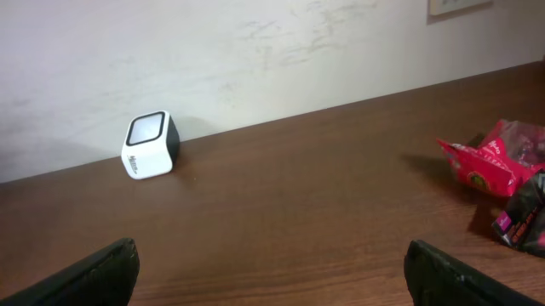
Find the depth of the spot at (445, 190). Tell me briefly. -> Looks like 328 millimeters.
Find the depth of the spot at (43, 250). Tell me briefly. -> Looks like 415 millimeters.
Find the depth of the scanner at (151, 144). Tell me briefly. -> Looks like 511 millimeters.
Find the depth of the spot at (158, 48). Tell me briefly. -> Looks like 557 millimeters.
Find the depth of the pale wall at (255, 51). Tell me briefly. -> Looks like 565 millimeters.
